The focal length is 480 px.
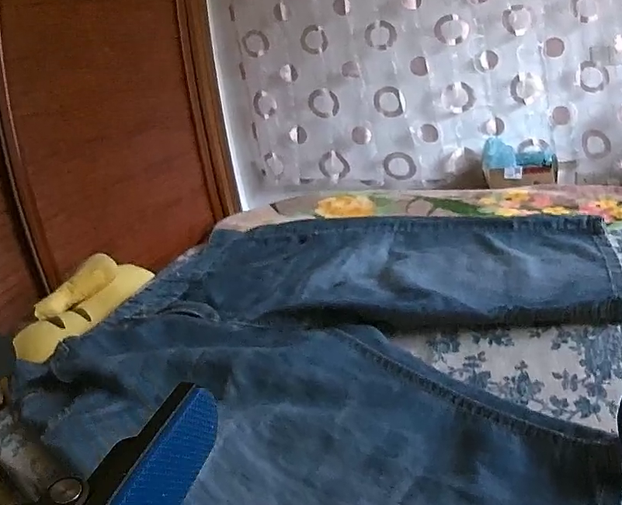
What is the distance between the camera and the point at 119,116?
1.260m

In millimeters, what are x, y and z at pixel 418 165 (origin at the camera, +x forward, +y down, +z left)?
(2209, -404, -488)

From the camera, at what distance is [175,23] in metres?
1.426

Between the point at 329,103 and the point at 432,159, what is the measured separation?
56.1 cm

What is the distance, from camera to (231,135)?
253.4 cm

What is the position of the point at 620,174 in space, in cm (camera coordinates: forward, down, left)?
(179.4, -35.5, -131.3)

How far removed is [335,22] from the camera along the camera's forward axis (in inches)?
84.66

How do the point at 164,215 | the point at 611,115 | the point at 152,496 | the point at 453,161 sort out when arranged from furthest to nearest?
the point at 453,161 → the point at 611,115 → the point at 164,215 → the point at 152,496

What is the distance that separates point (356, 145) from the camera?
229.3 centimetres

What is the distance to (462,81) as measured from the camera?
2014mm

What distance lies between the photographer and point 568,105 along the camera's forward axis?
1.842m

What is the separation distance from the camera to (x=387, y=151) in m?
2.243

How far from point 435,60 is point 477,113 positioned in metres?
0.306

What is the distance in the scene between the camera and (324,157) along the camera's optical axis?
2.376 meters

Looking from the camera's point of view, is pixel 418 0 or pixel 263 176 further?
pixel 263 176

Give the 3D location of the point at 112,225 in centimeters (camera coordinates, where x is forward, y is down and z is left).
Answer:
(124.5, -7.3, 53.3)

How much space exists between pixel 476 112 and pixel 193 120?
1.228 metres

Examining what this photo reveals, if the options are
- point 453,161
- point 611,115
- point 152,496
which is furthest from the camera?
point 453,161

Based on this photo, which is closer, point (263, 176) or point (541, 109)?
point (541, 109)

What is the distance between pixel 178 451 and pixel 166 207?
141.4cm

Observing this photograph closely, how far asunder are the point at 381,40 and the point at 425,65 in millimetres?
241

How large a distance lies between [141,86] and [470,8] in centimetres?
144.0
